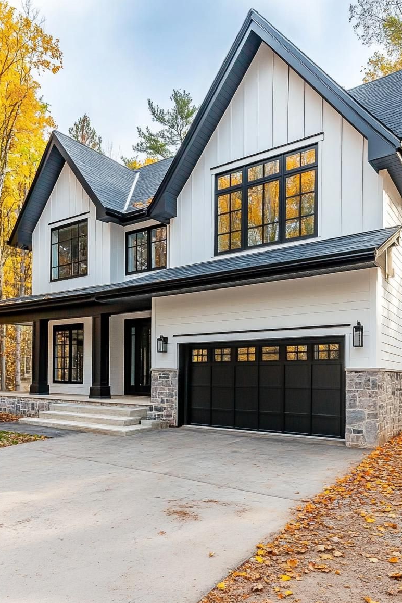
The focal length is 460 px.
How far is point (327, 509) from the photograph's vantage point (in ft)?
15.3

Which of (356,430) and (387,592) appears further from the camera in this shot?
(356,430)

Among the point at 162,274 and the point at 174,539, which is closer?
the point at 174,539

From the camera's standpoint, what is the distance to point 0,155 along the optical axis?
50.8ft

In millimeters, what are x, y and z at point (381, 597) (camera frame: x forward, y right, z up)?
(2941, 1140, -1866)

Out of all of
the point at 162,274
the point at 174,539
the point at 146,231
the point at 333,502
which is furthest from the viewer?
the point at 146,231

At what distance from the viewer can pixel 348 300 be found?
8107 millimetres

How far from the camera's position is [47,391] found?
45.7 feet

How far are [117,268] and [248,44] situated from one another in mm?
6851

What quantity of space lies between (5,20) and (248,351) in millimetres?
12967

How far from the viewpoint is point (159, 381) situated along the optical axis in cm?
1071

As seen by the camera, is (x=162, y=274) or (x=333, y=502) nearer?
(x=333, y=502)

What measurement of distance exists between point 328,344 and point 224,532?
5.01 m

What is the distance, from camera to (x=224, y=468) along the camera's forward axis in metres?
6.54

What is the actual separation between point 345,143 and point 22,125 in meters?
11.6

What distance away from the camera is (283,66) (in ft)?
32.5

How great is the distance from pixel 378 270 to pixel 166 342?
16.3 ft

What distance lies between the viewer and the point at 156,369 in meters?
10.8

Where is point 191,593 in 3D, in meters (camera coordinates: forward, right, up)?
(3.04, -0.06, -1.91)

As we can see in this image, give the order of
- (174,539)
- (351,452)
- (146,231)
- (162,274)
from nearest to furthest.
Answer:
(174,539)
(351,452)
(162,274)
(146,231)

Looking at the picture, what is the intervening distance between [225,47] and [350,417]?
2223cm

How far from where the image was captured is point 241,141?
34.3 ft

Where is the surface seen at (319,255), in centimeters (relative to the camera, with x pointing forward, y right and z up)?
(767, 197, 76)
